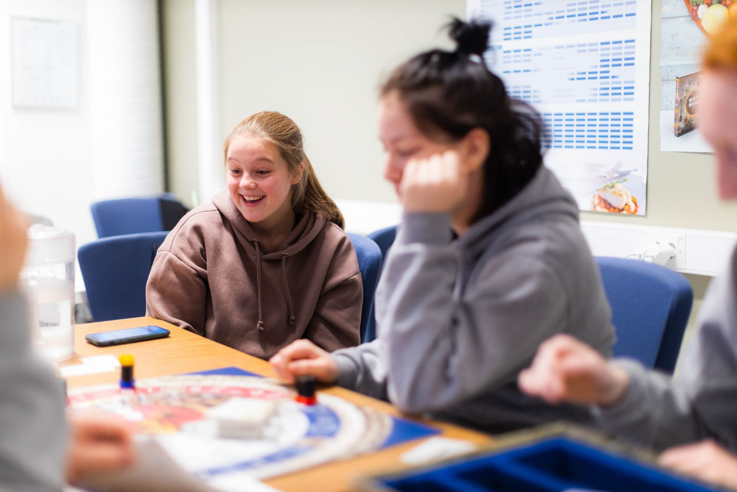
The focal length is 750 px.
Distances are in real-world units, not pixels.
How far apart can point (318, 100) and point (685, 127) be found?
74.1 inches

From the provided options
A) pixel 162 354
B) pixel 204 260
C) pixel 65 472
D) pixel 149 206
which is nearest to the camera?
pixel 65 472

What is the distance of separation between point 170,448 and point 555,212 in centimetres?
65

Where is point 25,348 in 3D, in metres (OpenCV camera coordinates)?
(-0.30, 0.09, 0.67)

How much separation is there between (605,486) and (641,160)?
2064mm

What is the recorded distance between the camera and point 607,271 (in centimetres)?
154

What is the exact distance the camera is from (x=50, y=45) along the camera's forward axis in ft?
14.8

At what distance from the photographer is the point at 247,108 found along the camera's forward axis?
13.7ft

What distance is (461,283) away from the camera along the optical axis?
1170mm

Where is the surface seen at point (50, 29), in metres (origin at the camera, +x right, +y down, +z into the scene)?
(-1.91, -1.30, 4.51)

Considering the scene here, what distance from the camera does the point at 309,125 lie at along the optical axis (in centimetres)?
386

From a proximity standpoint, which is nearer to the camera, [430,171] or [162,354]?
[430,171]

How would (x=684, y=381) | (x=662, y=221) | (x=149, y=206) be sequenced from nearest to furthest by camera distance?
(x=684, y=381), (x=662, y=221), (x=149, y=206)

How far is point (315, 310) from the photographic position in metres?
1.99

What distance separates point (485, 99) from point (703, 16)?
1.58 meters

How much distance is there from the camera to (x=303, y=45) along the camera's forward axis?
3.85 metres

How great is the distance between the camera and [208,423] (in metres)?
1.08

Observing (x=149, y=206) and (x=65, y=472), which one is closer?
(x=65, y=472)

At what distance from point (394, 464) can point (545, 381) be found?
0.76ft

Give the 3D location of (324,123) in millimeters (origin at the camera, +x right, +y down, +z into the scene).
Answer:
(-219, -613, 3775)

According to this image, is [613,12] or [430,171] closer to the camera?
[430,171]

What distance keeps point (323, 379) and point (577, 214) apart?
0.50 metres

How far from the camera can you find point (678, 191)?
2.54 meters
